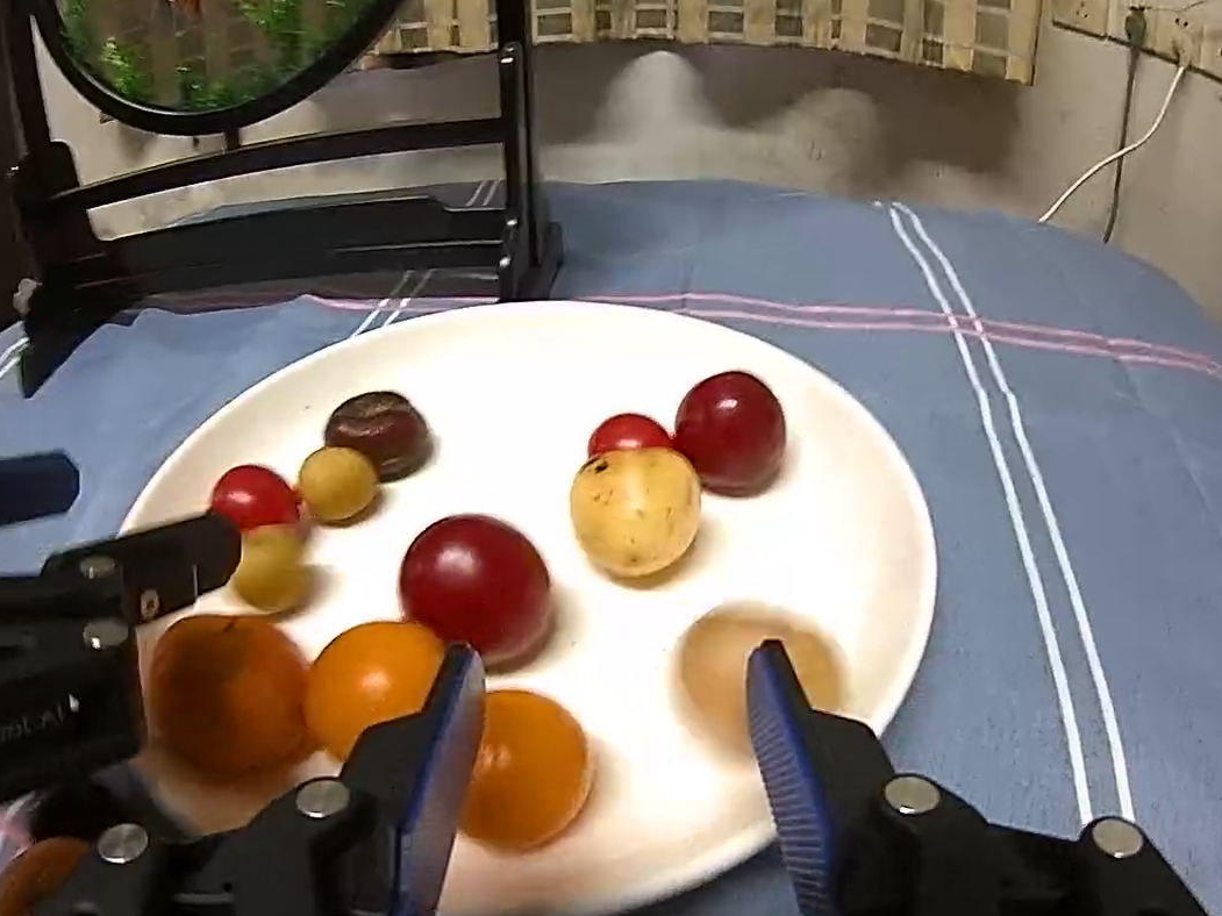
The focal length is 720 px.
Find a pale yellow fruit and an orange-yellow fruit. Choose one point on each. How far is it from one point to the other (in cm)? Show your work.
Pale yellow fruit: at (633, 500), depth ≈ 19.9 cm
Orange-yellow fruit: at (529, 784), depth ≈ 13.2 cm
Gap across the image ≈ 5.9 cm
Depth gap = 19.9 - 13.2 = 6.7 cm
Straight-line distance = √(gap across the image² + depth gap²) = √(5.9² + 6.7²) = 8.9 cm
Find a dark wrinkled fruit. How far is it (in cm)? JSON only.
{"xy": [381, 427], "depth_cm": 24.8}
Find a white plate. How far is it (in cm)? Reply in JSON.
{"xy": [511, 385], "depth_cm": 28.9}
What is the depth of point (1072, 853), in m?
0.063
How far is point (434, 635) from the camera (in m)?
0.161
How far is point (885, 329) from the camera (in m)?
0.317
